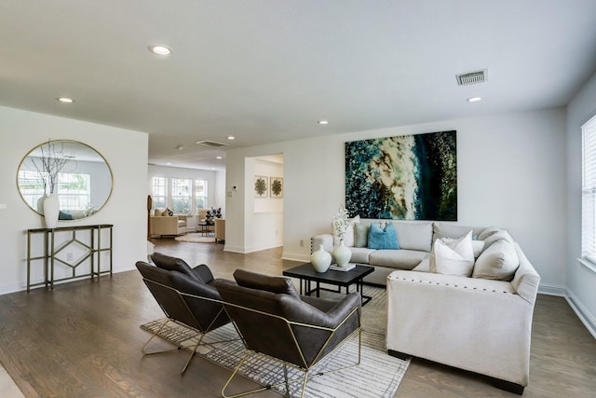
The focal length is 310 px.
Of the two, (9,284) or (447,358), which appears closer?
(447,358)

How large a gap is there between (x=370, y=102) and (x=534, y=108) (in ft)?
7.67

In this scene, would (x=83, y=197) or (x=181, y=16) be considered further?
(x=83, y=197)

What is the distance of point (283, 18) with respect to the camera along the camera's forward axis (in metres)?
2.13

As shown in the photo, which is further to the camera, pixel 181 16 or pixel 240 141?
pixel 240 141

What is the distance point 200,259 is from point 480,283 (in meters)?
5.58

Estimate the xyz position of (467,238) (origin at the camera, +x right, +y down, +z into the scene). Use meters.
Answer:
(1.63, 0.37, 2.93)

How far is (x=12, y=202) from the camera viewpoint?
432 cm

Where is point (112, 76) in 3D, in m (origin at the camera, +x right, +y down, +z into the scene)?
(-1.90, -1.25, 3.13)

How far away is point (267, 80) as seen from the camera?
3242 millimetres

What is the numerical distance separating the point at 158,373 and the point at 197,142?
5183mm

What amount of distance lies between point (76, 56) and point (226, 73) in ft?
4.21

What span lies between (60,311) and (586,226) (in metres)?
6.02

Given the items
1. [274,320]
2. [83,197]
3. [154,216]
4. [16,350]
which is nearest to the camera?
[274,320]

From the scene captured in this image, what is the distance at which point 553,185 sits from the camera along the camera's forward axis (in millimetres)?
4227

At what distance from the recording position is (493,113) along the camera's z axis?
4.51 meters

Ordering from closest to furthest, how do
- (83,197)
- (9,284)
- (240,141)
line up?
(9,284) → (83,197) → (240,141)

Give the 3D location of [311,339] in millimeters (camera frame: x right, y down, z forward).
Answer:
(81, 844, 1838)

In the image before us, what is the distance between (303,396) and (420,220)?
12.9 ft

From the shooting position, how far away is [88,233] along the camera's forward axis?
5.13 m

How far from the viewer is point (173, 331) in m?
2.99

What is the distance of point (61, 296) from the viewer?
4.04 metres

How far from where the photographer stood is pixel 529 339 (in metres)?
1.99
